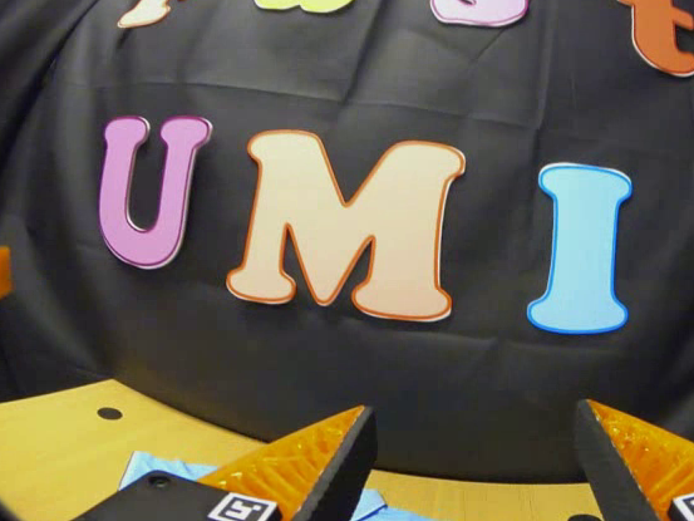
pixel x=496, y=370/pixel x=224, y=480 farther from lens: Pixel x=496, y=370.
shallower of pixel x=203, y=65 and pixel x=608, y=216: Pixel x=608, y=216.
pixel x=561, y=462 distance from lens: 56 centimeters.
